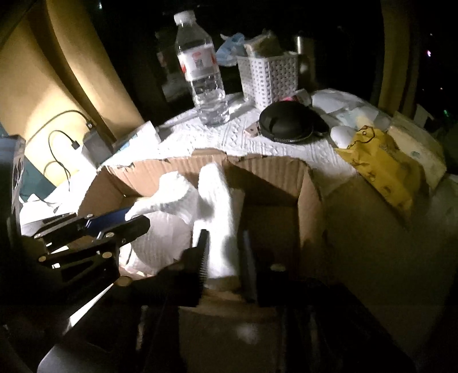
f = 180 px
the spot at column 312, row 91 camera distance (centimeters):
32.0
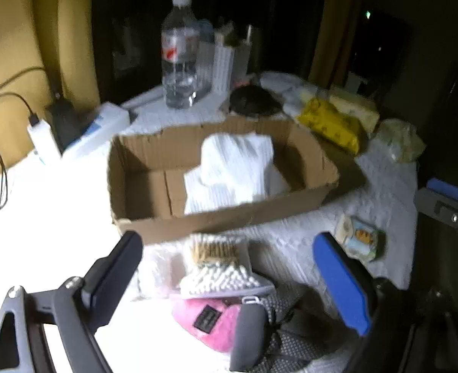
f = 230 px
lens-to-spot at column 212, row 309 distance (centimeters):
18.4
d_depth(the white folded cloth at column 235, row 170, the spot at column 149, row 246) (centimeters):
3.7
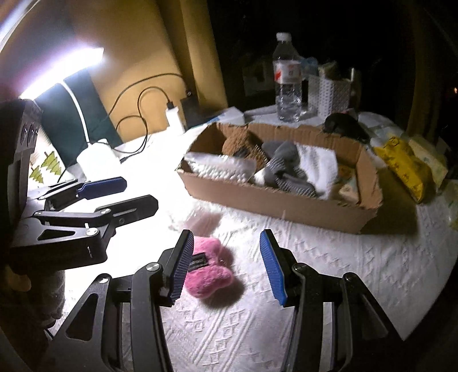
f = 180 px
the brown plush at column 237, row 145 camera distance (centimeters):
26.6
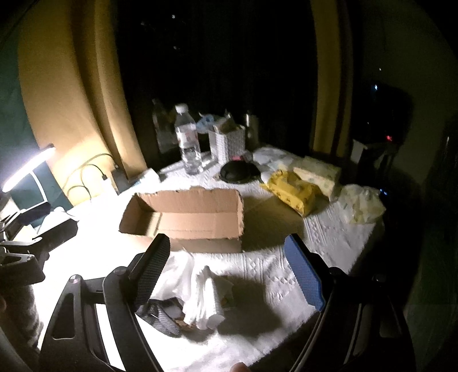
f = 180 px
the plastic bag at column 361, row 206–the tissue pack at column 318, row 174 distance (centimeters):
14.3
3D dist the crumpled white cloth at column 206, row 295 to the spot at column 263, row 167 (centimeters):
41.2
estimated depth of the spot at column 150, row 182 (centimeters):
51.0
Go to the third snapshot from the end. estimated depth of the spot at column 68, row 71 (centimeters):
25.4
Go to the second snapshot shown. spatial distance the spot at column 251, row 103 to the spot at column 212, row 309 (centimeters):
35.3
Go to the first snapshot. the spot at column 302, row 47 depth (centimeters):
26.0
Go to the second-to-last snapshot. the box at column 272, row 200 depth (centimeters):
19.3
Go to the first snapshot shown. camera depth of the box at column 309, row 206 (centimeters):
13.8
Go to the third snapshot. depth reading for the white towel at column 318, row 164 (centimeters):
22.5
